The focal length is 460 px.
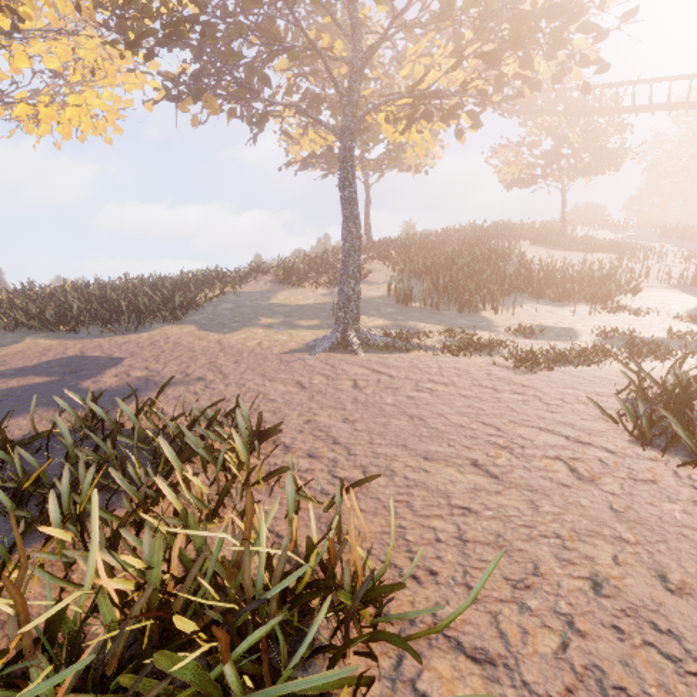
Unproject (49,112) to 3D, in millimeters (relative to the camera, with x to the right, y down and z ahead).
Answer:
(-12534, -9903, 19488)

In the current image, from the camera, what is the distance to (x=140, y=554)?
14.6 feet

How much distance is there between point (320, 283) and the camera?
81.6 feet

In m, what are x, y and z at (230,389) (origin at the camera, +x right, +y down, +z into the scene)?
(-2.54, 0.88, 9.91)

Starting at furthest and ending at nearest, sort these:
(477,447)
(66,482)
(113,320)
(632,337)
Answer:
(113,320), (632,337), (477,447), (66,482)

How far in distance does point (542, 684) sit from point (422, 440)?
13.6 ft

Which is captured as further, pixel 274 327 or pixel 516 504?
pixel 274 327

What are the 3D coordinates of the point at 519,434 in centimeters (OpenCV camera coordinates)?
(278, 141, 738)

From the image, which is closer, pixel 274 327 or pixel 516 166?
pixel 274 327

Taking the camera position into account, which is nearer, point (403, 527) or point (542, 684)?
point (542, 684)

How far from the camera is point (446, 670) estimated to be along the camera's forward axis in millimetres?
3190

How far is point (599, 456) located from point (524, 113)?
1188 inches

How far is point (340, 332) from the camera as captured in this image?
1376 centimetres

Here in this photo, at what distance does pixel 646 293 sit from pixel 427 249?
1394 centimetres

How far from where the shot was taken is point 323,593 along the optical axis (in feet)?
10.7

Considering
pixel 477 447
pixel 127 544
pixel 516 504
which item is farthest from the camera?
pixel 477 447

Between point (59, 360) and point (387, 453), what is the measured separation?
1001 cm

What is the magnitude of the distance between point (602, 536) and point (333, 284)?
20767 millimetres

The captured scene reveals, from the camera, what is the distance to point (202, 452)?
5.90 meters

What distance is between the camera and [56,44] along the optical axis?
1923 centimetres

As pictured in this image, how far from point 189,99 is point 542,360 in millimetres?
13919

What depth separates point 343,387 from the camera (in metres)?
9.97

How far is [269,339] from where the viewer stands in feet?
48.0
